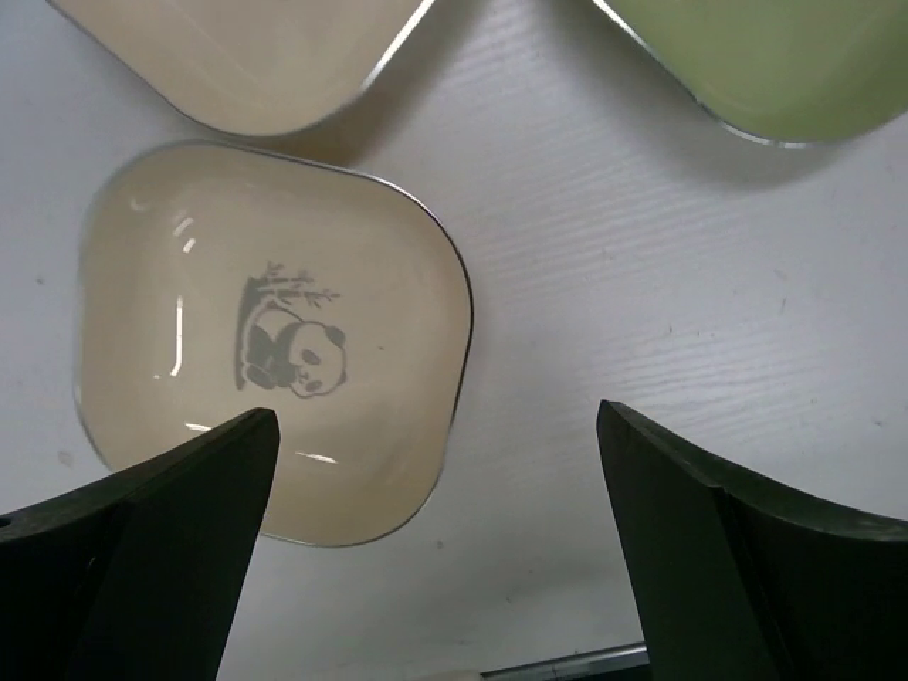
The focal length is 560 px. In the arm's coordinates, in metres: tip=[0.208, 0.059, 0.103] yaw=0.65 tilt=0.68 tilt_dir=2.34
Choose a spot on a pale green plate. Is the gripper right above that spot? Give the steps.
Pale green plate: pixel (789, 71)
Going straight down, the gripper lands at: (463, 349)
Gap right in the picture ~ 0.117 m
Gap up in the picture ~ 0.103 m
Picture right, in the arm's axes = (cos(yaw), sin(yaw)) = (cos(0.65), sin(0.65)) = (0.796, 0.605)
Picture up, in the arm's axes = (-sin(yaw), cos(yaw)) = (-0.605, 0.796)
Move = gap right * picture right + gap up * picture up = 0.117 * (0.796, 0.605) + 0.103 * (-0.605, 0.796) = (0.031, 0.153) m
Target = tip + move = (0.208, 0.059) + (0.031, 0.153) = (0.239, 0.212) m
Distance to move = sqrt(0.031**2 + 0.153**2) = 0.156 m
Lined up (within 0.02 m)? 0.156 >= 0.02, so no
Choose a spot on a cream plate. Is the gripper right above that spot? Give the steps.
Cream plate: pixel (253, 280)
Going straight down, the gripper lands at: (463, 349)
Gap right in the picture ~ -0.087 m
Gap up in the picture ~ 0.030 m
Picture right, in the arm's axes = (cos(yaw), sin(yaw)) = (cos(0.65), sin(0.65)) = (0.796, 0.605)
Picture up, in the arm's axes = (-sin(yaw), cos(yaw)) = (-0.605, 0.796)
Move = gap right * picture right + gap up * picture up = -0.087 * (0.796, 0.605) + 0.030 * (-0.605, 0.796) = (-0.087, -0.029) m
Target = tip + move = (0.208, 0.059) + (-0.087, -0.029) = (0.121, 0.030) m
Distance to move = sqrt((-0.087)**2 + (-0.029)**2) = 0.092 m
Lined up (within 0.02 m)? 0.092 >= 0.02, so no
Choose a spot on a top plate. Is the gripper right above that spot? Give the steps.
Top plate: pixel (266, 67)
Going straight down, the gripper lands at: (463, 349)
Gap right in the picture ~ -0.074 m
Gap up in the picture ~ 0.110 m
Picture right, in the arm's axes = (cos(yaw), sin(yaw)) = (cos(0.65), sin(0.65)) = (0.796, 0.605)
Picture up, in the arm's axes = (-sin(yaw), cos(yaw)) = (-0.605, 0.796)
Move = gap right * picture right + gap up * picture up = -0.074 * (0.796, 0.605) + 0.110 * (-0.605, 0.796) = (-0.125, 0.043) m
Target = tip + move = (0.208, 0.059) + (-0.125, 0.043) = (0.083, 0.102) m
Distance to move = sqrt((-0.125)**2 + 0.043**2) = 0.132 m
Lined up (within 0.02 m)? 0.132 >= 0.02, so no
